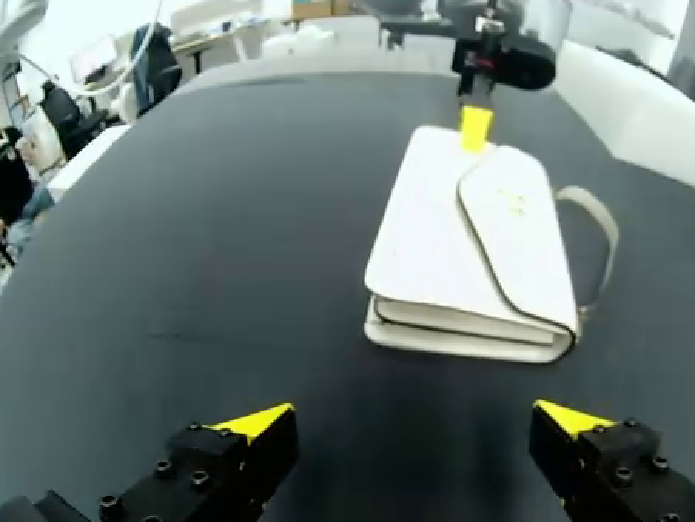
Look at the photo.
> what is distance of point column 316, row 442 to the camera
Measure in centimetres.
About 17.3 centimetres.
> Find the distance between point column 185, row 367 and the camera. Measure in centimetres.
About 21.3 centimetres.
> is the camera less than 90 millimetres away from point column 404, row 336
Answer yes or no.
No.
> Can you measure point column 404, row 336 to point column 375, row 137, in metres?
About 0.294 metres.
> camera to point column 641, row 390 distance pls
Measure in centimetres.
About 15.8 centimetres.
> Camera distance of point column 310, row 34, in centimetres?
About 200.4 centimetres.
